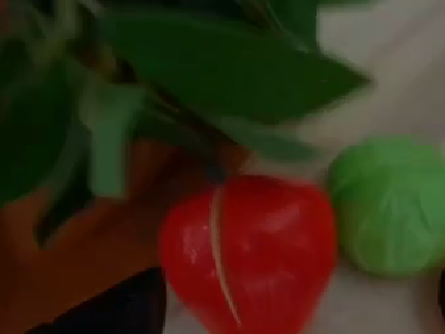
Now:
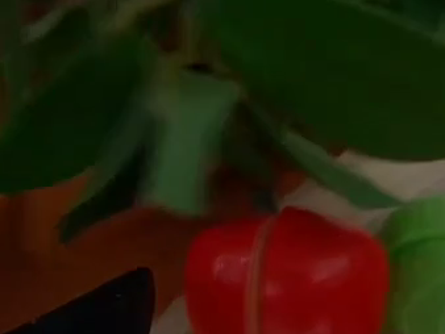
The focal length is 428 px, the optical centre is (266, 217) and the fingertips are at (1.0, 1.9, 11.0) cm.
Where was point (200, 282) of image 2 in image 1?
[174, 253]
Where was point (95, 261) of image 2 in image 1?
[81, 255]
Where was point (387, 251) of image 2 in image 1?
[330, 196]
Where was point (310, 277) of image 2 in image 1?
[266, 231]
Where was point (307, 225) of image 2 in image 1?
[252, 188]
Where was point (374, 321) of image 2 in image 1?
[328, 257]
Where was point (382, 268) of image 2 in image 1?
[327, 212]
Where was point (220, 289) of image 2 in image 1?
[192, 257]
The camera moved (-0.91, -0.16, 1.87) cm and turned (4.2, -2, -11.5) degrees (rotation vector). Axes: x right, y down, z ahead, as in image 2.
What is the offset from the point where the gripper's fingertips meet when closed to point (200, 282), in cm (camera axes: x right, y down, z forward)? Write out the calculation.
Same point in image 1: (174, 253)
Lens distortion: small
Without the rotation = (174, 253) rotated by (-4.2, 2, 11.5) degrees = (180, 267)
Parallax in x = 180 - 200 = -20 px
Pixels from centre = 180 - 266 = -86 px
Depth = (focal length * move right - pixels from centre * move ahead) / parallax = (428 * (-0.91) - (-86) * 1.87) / (-20) = (-389.48 - (-160.82)) / (-20) = -228.66 / (-20) = 11.4 cm
Right of the camera = (x - centre x) * depth / focal length = (200 - 266) * 11.4 / 428 = -1.8 cm
Down from the camera = (y - centre y) * depth / focal length = (282 - 217) * 11.4 / 428 = 1.7 cm
Offset = (right, down, depth) - fingertips = (-1.8, 1.7, 11.4) - (1.0, 1.9, 11.0) = (-2.8, -0.2, 0.4) cm
Would the fingertips close on that exact spot? maybe
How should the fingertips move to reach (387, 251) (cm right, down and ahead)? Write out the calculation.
Same point in image 1: (330, 196)
Lens distortion: small
Without the rotation = (330, 196) rotated by (-4.2, 2, 11.5) degrees = (345, 242)
Parallax in x = 345 - 387 = -42 px
Pixels from centre = 345 - 266 = 79 px
Depth = (focal length * move right - pixels from centre * move ahead) / parallax = (428 * (-0.91) - 79 * 1.87) / (-42) = (-389.48 - 147.73) / (-42) = -537.21 / (-42) = 12.8 cm
Right of the camera = (x - centre x) * depth / focal length = (387 - 266) * 12.8 / 428 = 3.6 cm
Down from the camera = (y - centre y) * depth / focal length = (251 - 217) * 12.8 / 428 = 1.0 cm
Offset = (right, down, depth) - fingertips = (3.6, 1.0, 12.8) - (1.0, 1.9, 11.0) = (2.6, -0.9, 1.8) cm
Would the fingertips close on that exact spot? no
